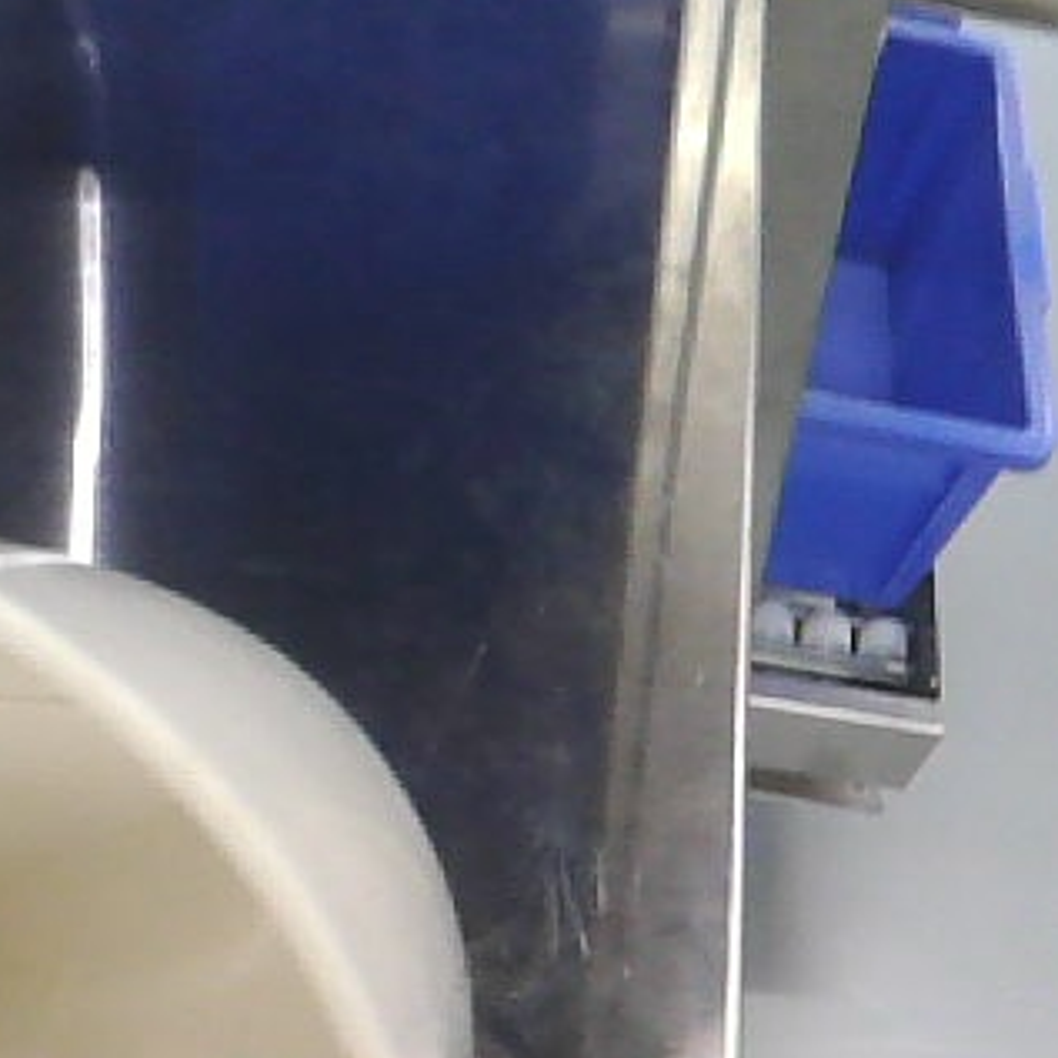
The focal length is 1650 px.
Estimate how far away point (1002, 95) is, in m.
1.089
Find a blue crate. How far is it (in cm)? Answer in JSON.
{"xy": [926, 228], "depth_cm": 116.5}
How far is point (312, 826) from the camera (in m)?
0.107
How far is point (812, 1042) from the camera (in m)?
1.122
